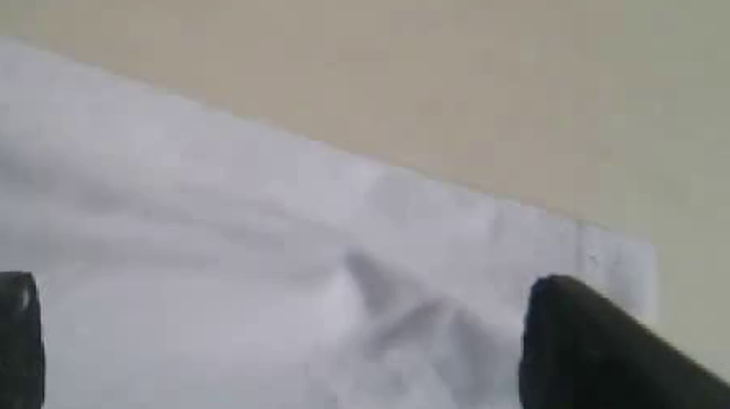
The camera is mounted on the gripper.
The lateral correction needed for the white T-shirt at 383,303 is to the right.
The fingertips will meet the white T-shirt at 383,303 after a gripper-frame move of 0.029 m to the right, 0.055 m down and 0.087 m forward.
